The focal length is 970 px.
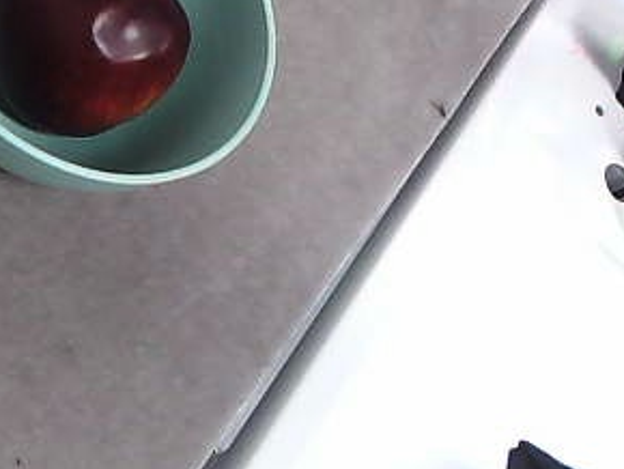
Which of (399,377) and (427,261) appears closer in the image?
(399,377)

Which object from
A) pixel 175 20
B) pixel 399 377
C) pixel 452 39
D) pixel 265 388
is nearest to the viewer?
pixel 175 20

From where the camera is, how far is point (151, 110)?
1.077ft

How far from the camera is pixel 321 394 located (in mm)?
358

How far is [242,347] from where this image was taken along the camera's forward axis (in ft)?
1.127

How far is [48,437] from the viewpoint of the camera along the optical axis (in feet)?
0.967

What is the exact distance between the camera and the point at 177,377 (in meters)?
0.326

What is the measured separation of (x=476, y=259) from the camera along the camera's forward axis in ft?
1.389

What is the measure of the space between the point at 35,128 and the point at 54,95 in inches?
0.97

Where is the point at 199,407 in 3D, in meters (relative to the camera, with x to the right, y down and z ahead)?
(-0.038, 0.059, 0.327)

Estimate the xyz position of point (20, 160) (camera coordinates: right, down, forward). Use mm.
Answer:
(-82, -21, 269)

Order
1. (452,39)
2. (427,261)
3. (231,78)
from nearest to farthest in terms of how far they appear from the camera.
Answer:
(231,78) < (427,261) < (452,39)

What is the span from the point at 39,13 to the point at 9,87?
30 mm

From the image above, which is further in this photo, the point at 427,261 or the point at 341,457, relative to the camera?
the point at 427,261

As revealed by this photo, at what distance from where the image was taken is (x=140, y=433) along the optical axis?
31.3 centimetres

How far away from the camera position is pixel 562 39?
0.503m

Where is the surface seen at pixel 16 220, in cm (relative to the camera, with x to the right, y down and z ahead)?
(-9.5, -0.5, 30.8)

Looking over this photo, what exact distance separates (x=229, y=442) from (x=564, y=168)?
227 mm

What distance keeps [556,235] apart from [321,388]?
15.5cm

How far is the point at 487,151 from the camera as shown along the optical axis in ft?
1.465

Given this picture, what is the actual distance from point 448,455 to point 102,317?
0.150 meters

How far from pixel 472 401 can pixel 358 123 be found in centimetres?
12.2

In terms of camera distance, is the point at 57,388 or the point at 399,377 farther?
the point at 399,377
